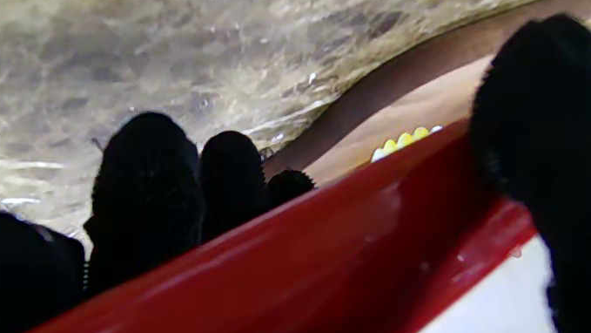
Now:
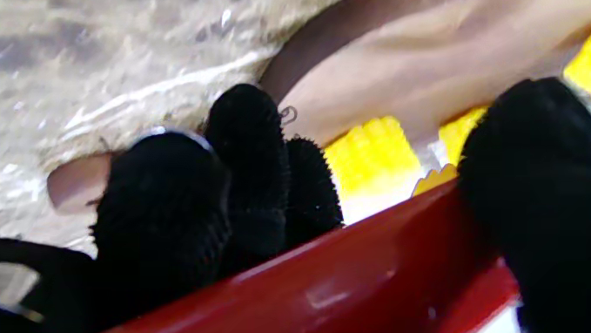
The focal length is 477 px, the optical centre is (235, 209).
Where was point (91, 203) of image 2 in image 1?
hidden
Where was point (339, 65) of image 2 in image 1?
[394, 109]
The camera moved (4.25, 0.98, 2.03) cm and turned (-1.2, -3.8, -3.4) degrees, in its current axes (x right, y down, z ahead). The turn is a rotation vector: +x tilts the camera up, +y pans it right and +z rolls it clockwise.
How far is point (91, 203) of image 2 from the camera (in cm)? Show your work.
Same point in image 1: hidden, so can't triangulate
Depth: about 21.2 cm
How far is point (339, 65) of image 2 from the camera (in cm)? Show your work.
Same point in image 1: (394, 109)
Lens distortion: small
Without the rotation = (394, 109) rotated by (1.2, 3.8, 3.4) degrees = (437, 107)
Parallax in x = 437 - 339 = 98 px
Pixels from centre = 437 - 235 = 202 px
Depth = (focal length * move right - pixels from centre * move ahead) / parallax = (477 * 4.25 - 202 * 2.03) / 98 = (2027.25 - 410.06) / 98 = 1617.19 / 98 = 16.5 cm
